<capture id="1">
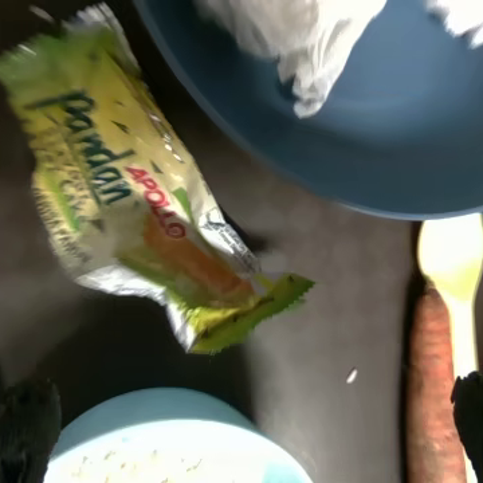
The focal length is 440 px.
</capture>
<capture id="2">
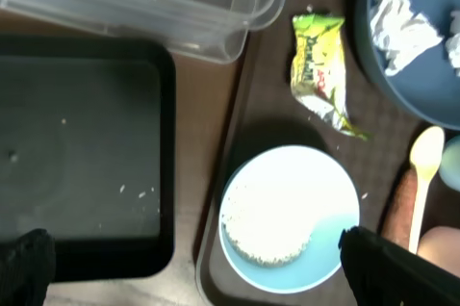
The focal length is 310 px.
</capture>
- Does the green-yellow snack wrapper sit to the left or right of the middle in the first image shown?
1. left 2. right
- 1.
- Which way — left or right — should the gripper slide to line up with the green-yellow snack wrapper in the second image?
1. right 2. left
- 1.
